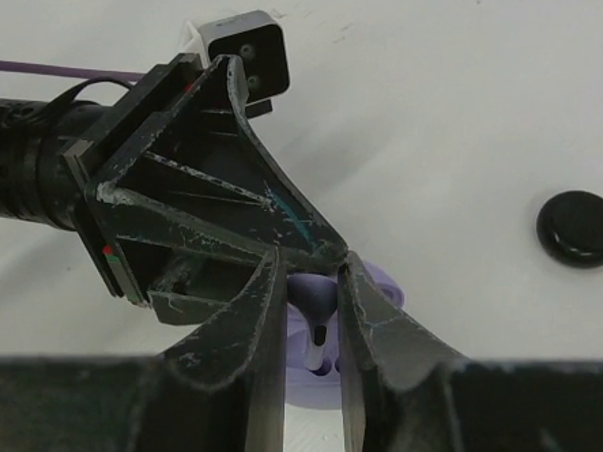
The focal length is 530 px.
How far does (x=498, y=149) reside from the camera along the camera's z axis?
0.36 meters

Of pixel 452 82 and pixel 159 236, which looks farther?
pixel 452 82

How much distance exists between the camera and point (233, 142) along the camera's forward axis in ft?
0.68

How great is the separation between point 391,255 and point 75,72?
0.31m

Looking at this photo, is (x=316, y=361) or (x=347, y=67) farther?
(x=347, y=67)

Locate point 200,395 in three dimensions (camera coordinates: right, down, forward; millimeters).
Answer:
(-8, 13, 43)

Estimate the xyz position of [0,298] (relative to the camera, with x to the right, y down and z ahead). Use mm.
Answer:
(-198, 48, 357)

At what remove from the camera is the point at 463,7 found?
1.400 feet

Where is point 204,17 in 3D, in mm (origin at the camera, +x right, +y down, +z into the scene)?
(-86, -185, 464)

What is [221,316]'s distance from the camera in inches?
3.87

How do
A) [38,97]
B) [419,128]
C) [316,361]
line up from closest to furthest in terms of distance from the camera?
[316,361]
[419,128]
[38,97]

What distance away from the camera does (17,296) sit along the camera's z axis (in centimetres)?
35.6

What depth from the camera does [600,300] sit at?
300mm

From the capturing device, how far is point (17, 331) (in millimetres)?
344

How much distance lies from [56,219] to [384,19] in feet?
1.04

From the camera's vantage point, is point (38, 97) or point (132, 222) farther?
point (38, 97)

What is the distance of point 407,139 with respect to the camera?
37.1 cm

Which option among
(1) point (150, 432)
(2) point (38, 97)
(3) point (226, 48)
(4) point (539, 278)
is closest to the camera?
(1) point (150, 432)

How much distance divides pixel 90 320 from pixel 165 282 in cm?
16.4

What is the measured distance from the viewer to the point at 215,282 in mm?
196

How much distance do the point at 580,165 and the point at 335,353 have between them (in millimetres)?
261

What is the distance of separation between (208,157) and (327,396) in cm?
9.6

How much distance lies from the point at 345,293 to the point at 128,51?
414mm
